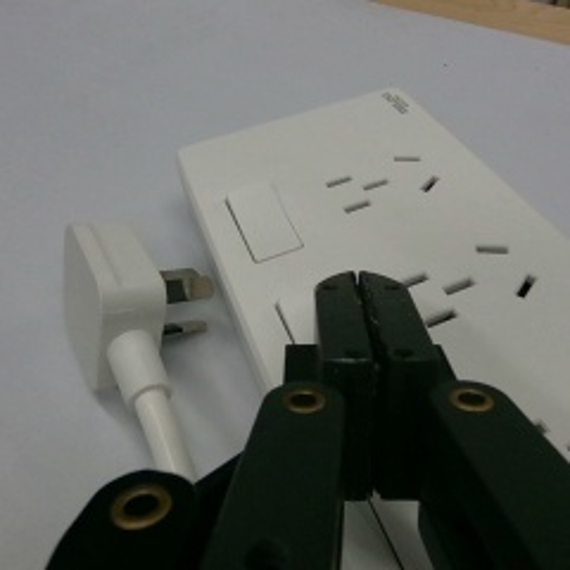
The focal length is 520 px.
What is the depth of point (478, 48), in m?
0.26
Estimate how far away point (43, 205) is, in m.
0.20
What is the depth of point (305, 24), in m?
0.29
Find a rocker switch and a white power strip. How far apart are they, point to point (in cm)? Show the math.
Rocker switch: pixel (267, 222), depth ≈ 14.3 cm
White power strip: pixel (473, 274), depth ≈ 12.6 cm
Offset in the image plane ≈ 5.4 cm
Depth offset = 14.3 − 12.6 = 1.7 cm
Distance = √(offset in the image plane² + depth offset²) = √(5.4² + 1.7²) = 5.7 cm
